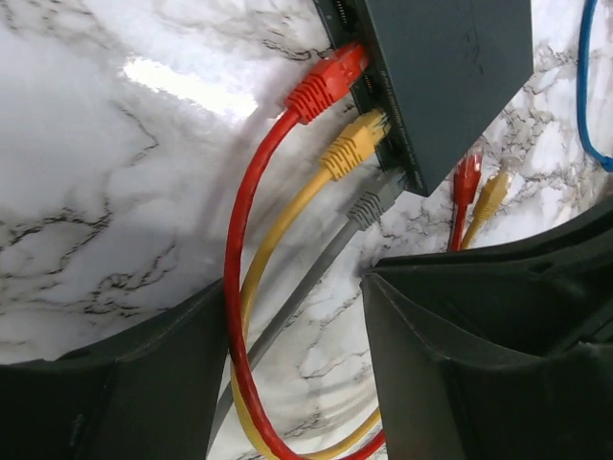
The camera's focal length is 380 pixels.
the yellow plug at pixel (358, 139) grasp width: 15 mm
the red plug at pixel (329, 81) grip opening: 15 mm
